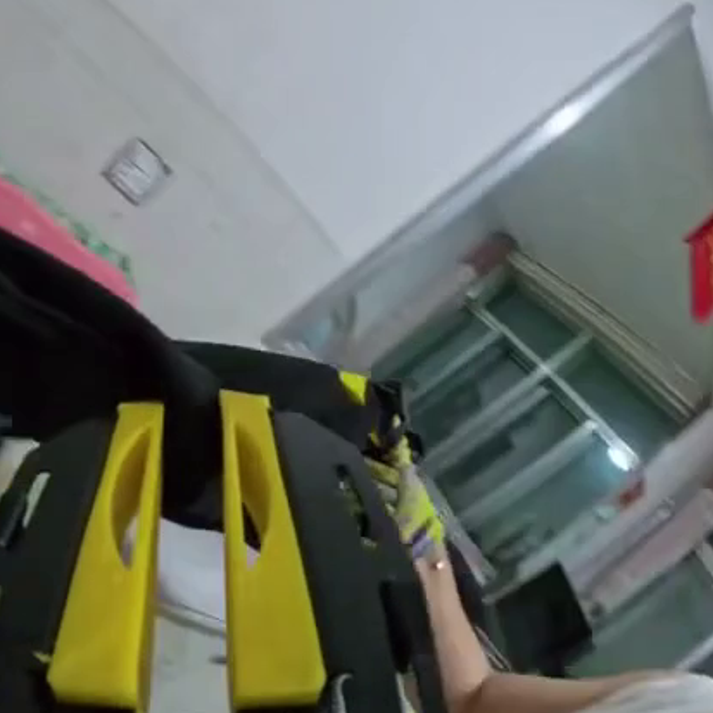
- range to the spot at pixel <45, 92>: 0.639 m
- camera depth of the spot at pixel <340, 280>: 1.080 m
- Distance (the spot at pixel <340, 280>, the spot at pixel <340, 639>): 1.036 m
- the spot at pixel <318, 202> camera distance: 0.963 m
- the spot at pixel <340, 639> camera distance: 0.066 m
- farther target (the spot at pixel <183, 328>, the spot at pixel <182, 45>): The spot at pixel <183, 328>
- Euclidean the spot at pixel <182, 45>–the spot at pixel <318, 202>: 0.397 m
